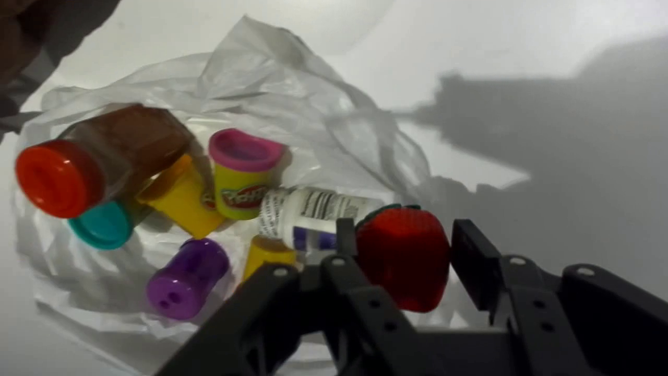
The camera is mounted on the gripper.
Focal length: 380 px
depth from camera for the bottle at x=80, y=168 20.7 centimetres
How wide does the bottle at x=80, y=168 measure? 4.9 centimetres
